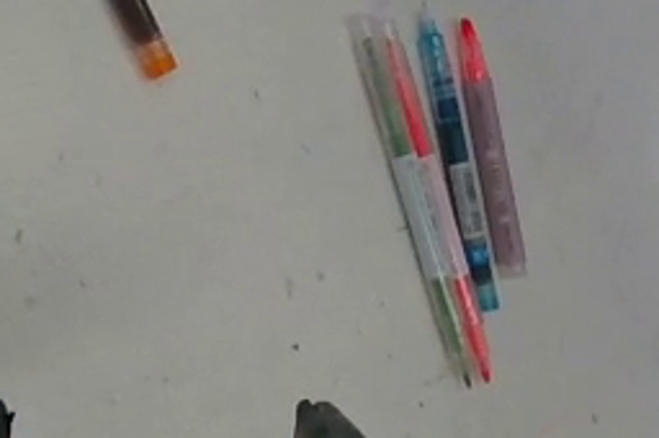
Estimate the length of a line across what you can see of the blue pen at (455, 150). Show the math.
Physical size ≈ 12.0 cm
Opposite edges: (425, 11), (490, 310)
Apparent size = √((490 − 425)² + (310 − 11)²) = 306 px
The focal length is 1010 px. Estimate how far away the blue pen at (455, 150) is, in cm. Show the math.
Distance from the camera = focal length × physical size ÷ apparent size = 1010 × 12.0 ÷ 306 = 39.6 cm
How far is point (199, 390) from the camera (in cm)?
31.5
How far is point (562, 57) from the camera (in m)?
0.448
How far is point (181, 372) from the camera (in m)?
0.311
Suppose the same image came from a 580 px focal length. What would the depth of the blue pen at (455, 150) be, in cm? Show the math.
Distance from the camera = focal length × physical size ÷ apparent size = 580 × 12.0 ÷ 306 = 22.7 cm
